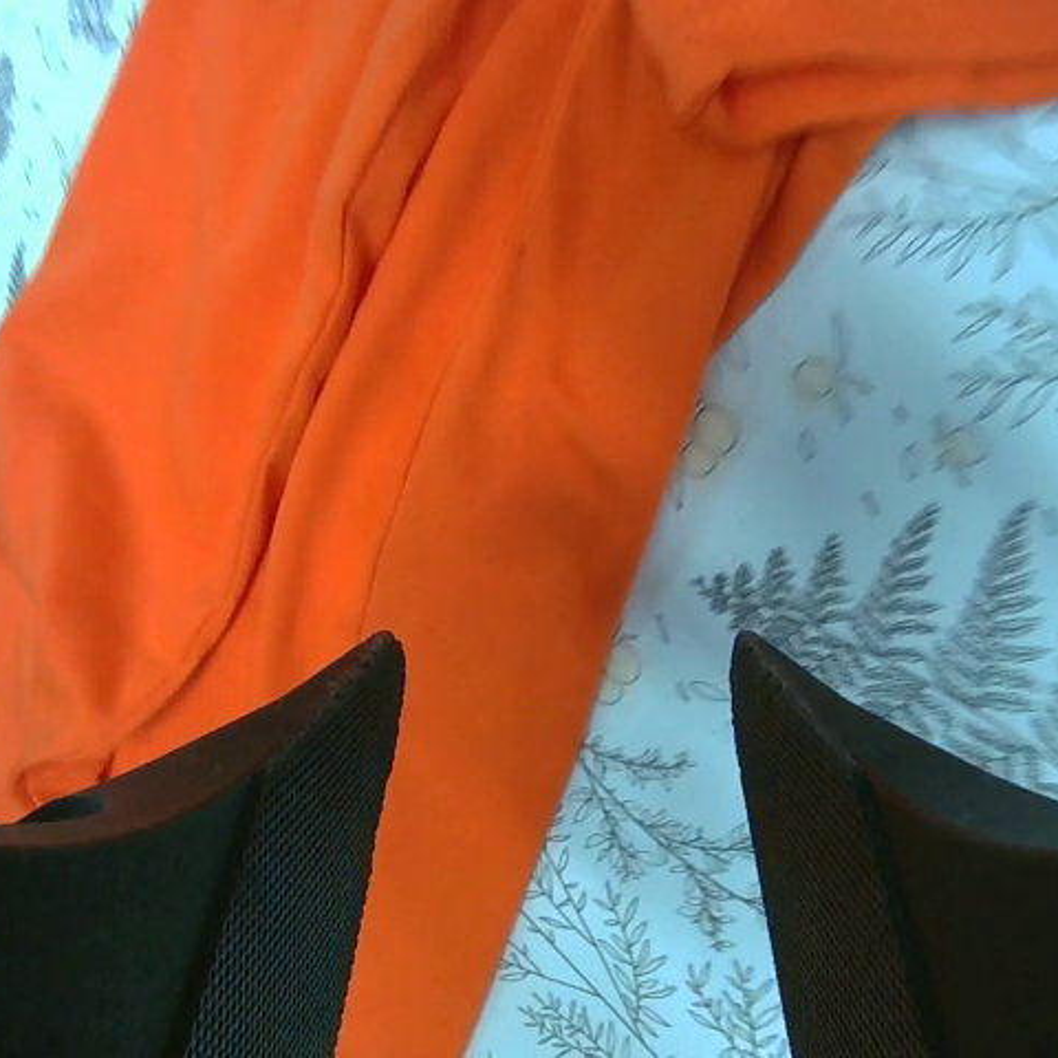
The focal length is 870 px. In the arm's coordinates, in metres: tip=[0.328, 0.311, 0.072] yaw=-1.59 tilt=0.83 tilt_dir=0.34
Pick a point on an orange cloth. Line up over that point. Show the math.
Orange cloth: pixel (366, 325)
Where the gripper would land: (656, 594)
Gap right in the picture ≈ -0.062 m
Gap up in the picture ≈ 0.062 m
Picture right, in the arm's axes = (cos(yaw), sin(yaw)) = (cos(-1.59), sin(-1.59)) = (-0.019, -1.000)
Picture up, in the arm's axes = (-sin(yaw), cos(yaw)) = (1.000, -0.019)
Move = gap right * picture right + gap up * picture up = -0.062 * (-0.019, -1.000) + 0.062 * (1.000, -0.019) = (0.063, 0.061) m
Goal = tip + move = (0.328, 0.311) + (0.063, 0.061) = (0.391, 0.372) m
Distance to move = sqrt(0.063^2 + 0.061^2) = 0.088 m
Lined up before moving (within 0.02 m)? 0.088 >= 0.02, so no
